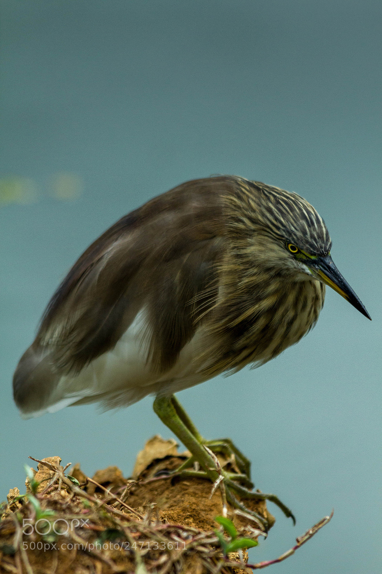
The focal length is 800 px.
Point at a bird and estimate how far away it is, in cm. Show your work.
Location: (182, 307)
Endpoints: (24, 417), (320, 216)
Apparent span = √((320 - 24)² + (417 - 216)²) = 358 px
Real span ≈ 29.6 cm
Distance = focal length · real span / apparent span = 800 · 29.6 / 358 = 66.1 cm
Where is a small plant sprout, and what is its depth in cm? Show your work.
Location: (233, 536)
Endpoints: (215, 520), (251, 547)
Apparent span = √((251 - 215)² + (547 - 520)²) = 45 px
Real span ≈ 2.8 cm
Distance = focal length · real span / apparent span = 800 · 2.8 / 45 = 49.8 cm
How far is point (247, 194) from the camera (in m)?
0.668
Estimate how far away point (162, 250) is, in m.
0.648
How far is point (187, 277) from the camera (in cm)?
64.4
